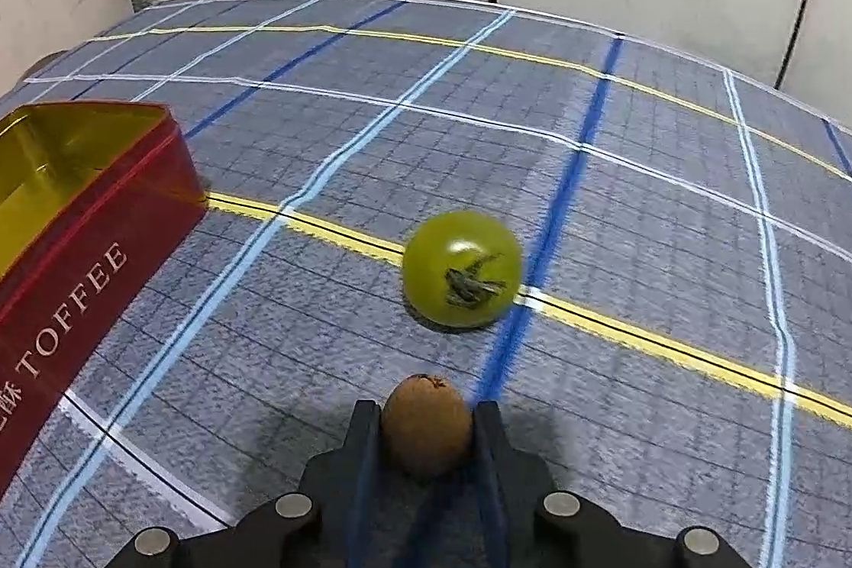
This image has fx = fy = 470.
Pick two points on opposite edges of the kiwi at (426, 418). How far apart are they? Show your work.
Real size ≈ 2.8 cm
Opposite edges: (426, 373), (426, 481)
Apparent size = 481 − 373 = 108 px
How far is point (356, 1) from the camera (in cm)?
40.2
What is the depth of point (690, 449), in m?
0.12
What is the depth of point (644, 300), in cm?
15.7
